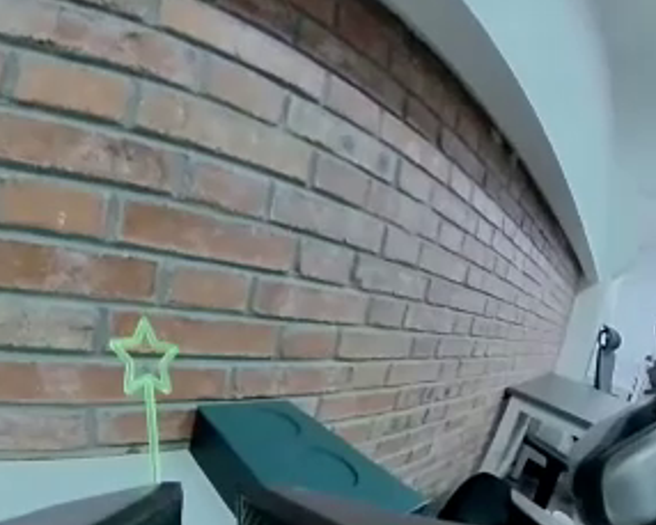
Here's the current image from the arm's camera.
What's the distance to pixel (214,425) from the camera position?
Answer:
35.4cm
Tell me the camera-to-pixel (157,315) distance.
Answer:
33.6cm
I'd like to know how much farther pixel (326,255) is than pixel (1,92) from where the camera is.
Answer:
31.7cm
